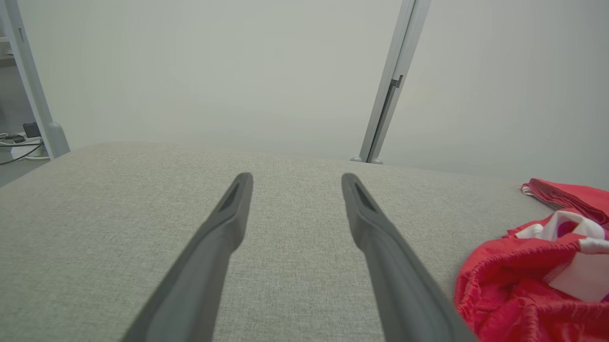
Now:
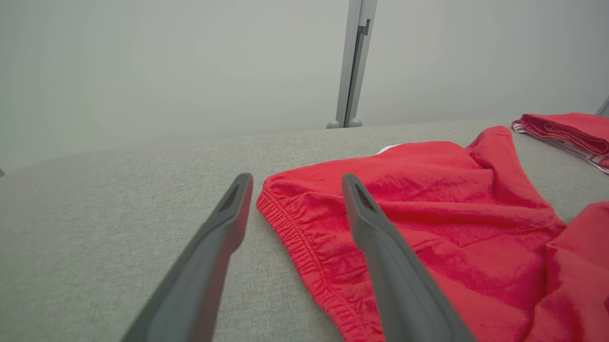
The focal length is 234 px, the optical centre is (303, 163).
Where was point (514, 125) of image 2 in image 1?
[523, 187]
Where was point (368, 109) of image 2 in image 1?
[390, 151]
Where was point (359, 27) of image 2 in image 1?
[393, 80]
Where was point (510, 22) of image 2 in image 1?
[536, 95]
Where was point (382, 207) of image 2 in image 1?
hidden
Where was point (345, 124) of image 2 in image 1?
[367, 161]
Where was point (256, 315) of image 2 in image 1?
[269, 278]
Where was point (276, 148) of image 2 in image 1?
[303, 166]
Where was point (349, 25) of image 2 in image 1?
[384, 77]
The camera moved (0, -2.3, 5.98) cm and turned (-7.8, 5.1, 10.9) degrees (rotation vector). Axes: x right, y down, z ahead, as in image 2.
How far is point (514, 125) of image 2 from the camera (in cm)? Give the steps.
In image 1: (523, 187)
Lens distortion: too large to triangulate
Estimated depth ≈ 40.7 cm
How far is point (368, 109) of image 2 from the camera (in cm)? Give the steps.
In image 1: (390, 151)
Lens distortion: small
Without the rotation = (390, 151) rotated by (7.8, -5.1, -10.9) degrees = (362, 105)
Disparity in x = 362 − 368 = -6 px, too small to triangulate
Estimated depth ≈ 69.9 cm
